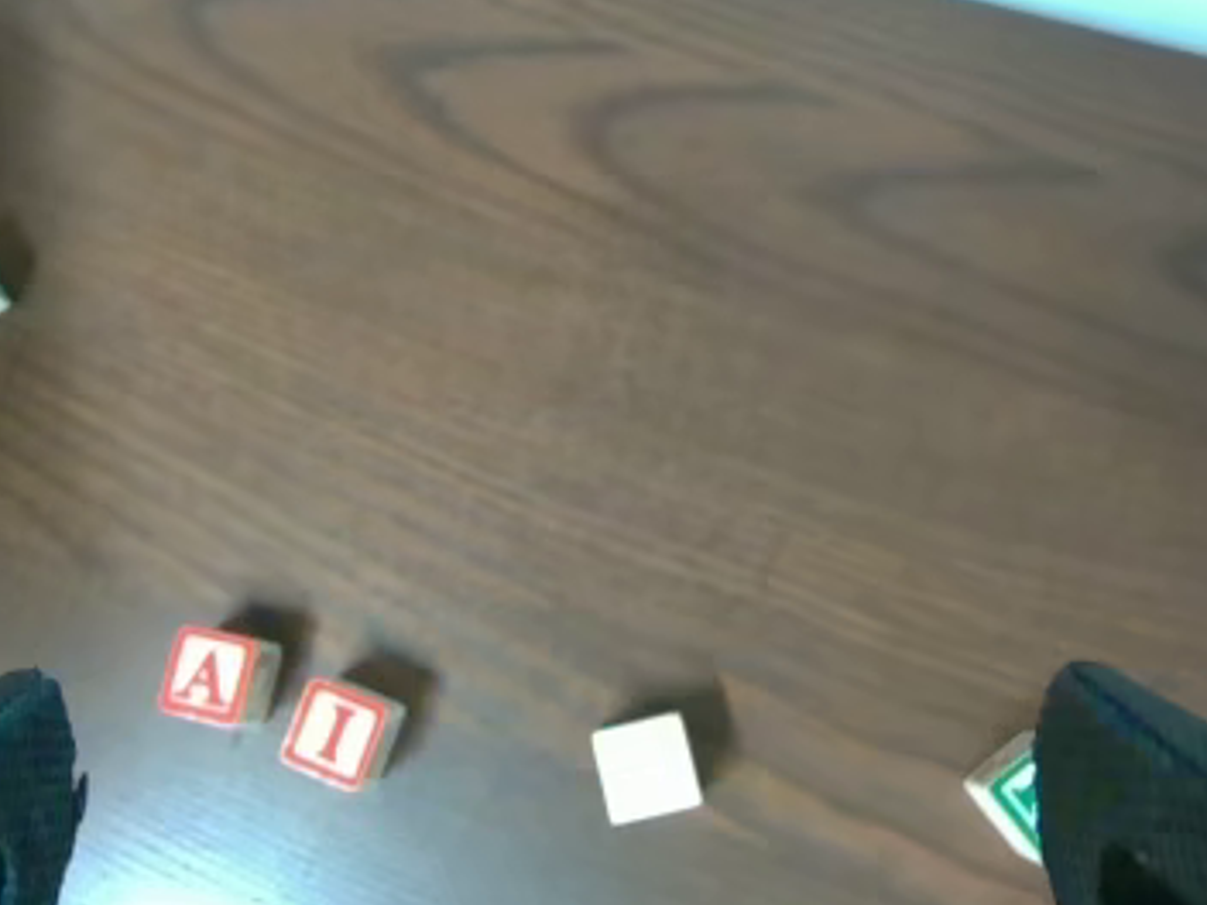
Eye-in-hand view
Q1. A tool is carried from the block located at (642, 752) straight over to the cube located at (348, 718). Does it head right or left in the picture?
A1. left

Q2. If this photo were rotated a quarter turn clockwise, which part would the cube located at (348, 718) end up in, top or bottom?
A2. top

